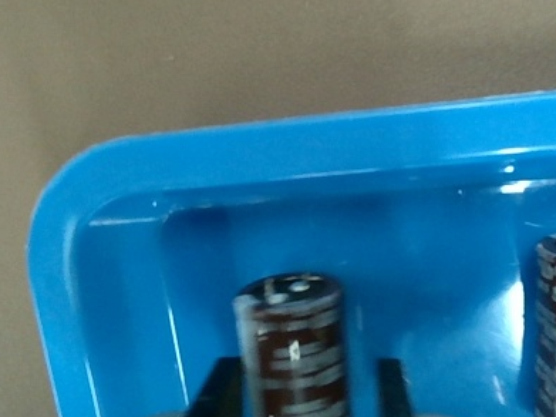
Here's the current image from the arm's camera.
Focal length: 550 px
Q1. Please give distance of the spot at (431, 303) from the spot at (442, 340). (in inches) Number only.
A1. 0.5

Q2. Depth reading at the spot at (330, 281), in inches? Number only.
A2. 6.2

Q3. How far are the spot at (363, 40) and the spot at (505, 71) from each other, in inches? Number only.
A3. 1.6

Q4. What is the depth value of the spot at (6, 318), in inches? Number only.
A4. 7.9

Q5. Is the spot at (431, 303) in excess of 4 inches from the lens?
A5. yes

Q6. What is the true 3D distance from the spot at (6, 318) to the spot at (440, 138), in inches? Number only.
A6. 6.3

Q7. Estimate the depth separation of the spot at (363, 40) relative to the spot at (440, 138). (in inches) Number only.
A7. 1.2

Q8. How far does the spot at (442, 340) lie from the point of view of this shot, in inches? Number only.
A8. 6.4

